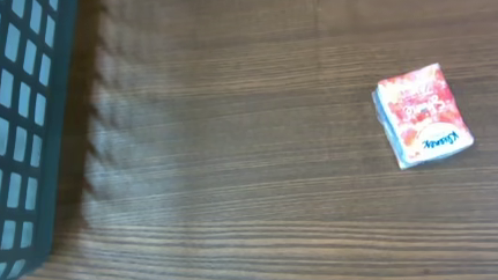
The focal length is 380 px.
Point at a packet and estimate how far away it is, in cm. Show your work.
Location: (418, 116)
Edge pixels: (402, 75), (439, 159)
Apparent size = √((439 - 402)² + (159 - 75)²) = 92 px
Real size ≈ 7.4 cm
Depth = focal length × real size / apparent size = 380 × 7.4 / 92 = 30.6 cm
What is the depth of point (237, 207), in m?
0.337
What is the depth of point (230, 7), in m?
0.368
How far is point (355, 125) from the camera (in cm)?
33.4
